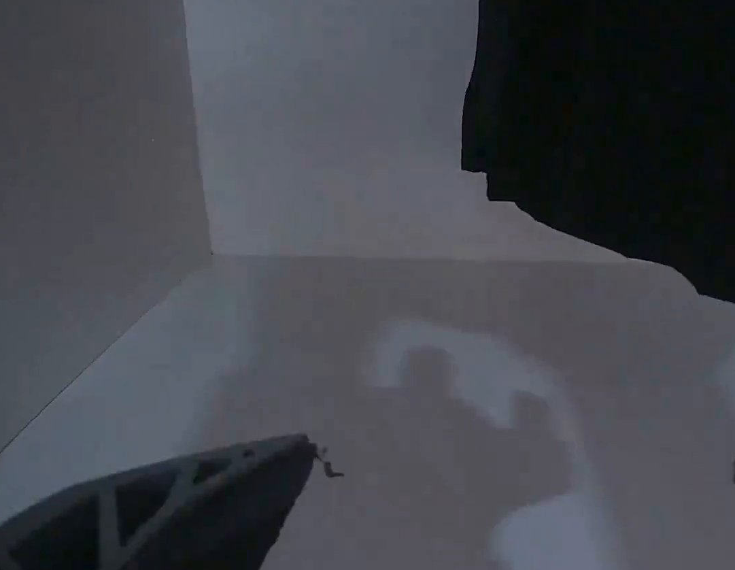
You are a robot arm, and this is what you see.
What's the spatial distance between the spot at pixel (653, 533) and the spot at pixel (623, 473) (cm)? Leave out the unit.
5.1
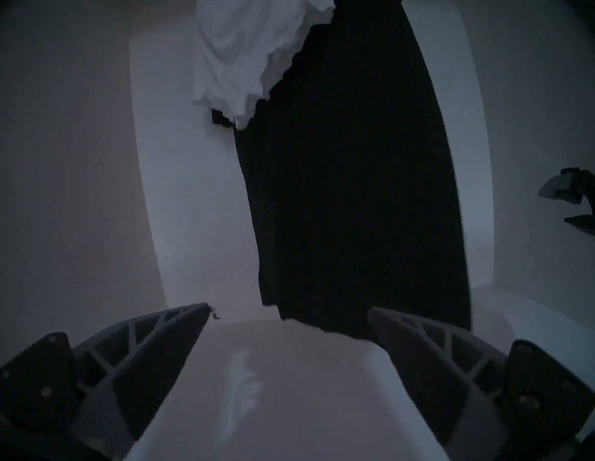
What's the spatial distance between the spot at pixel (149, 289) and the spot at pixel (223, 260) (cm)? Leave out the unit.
19.8
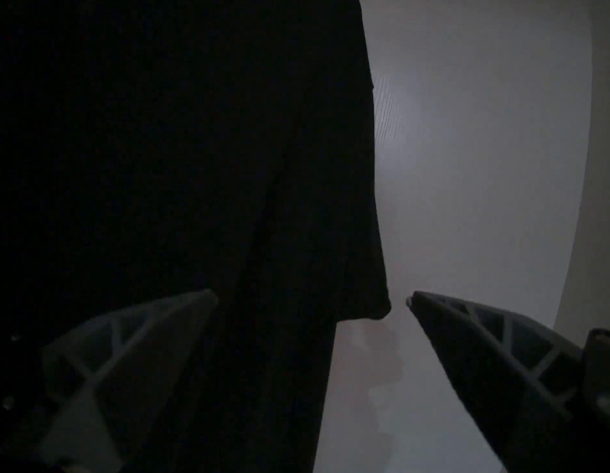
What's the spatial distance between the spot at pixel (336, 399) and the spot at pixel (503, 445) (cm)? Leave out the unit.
31.2
